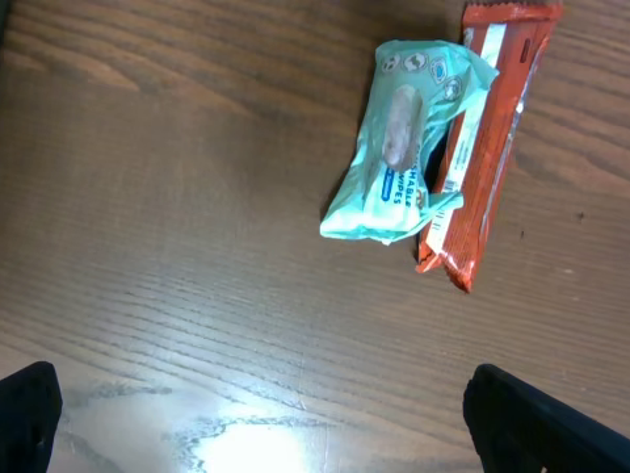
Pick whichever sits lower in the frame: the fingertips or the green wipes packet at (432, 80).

the fingertips

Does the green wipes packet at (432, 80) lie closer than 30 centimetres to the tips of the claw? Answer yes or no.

yes

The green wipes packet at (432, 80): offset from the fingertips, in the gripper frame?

right: 9.2 centimetres, then up: 4.8 centimetres, then forward: 16.6 centimetres

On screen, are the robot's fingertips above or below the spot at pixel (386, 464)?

above

